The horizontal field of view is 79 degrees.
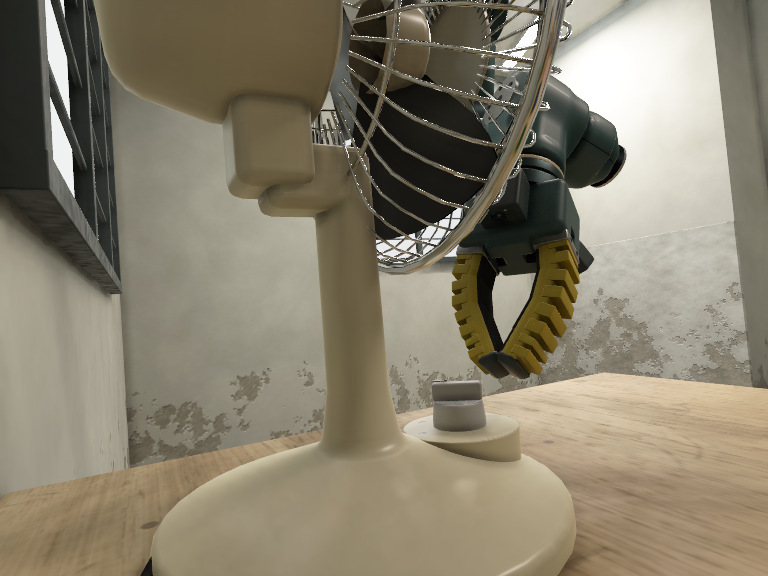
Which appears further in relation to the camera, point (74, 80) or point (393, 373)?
point (393, 373)

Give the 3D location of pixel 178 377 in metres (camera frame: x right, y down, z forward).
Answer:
(-1.060, 0.462, 2.414)

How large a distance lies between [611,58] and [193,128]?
8.264 feet

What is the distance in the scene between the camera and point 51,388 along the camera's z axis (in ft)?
1.793

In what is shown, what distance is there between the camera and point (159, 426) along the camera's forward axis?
235.8 centimetres

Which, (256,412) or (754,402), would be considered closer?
(754,402)

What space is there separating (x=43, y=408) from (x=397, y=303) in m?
2.571

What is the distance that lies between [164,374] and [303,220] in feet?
3.705

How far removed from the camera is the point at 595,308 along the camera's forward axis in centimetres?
307.8

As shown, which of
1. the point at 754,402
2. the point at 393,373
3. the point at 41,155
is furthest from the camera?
the point at 393,373

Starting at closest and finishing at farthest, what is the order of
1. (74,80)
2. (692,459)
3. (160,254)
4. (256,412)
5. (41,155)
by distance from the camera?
(692,459) < (41,155) < (74,80) < (160,254) < (256,412)

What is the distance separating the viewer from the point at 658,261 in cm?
268.7

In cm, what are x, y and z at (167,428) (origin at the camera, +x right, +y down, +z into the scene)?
(-109.8, 71.3, 237.4)

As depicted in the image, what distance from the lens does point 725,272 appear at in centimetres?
238.2

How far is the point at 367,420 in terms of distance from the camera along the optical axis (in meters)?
0.237

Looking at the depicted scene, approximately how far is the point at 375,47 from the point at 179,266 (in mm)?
2402

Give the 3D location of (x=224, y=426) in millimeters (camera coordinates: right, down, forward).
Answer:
(-851, 739, 2498)

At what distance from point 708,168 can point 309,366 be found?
239.7cm

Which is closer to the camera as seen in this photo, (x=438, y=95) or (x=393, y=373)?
(x=438, y=95)

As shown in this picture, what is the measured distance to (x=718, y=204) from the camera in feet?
7.861

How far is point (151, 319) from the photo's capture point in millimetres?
2376

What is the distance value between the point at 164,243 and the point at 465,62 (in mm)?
2449

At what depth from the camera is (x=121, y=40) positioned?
0.196 meters
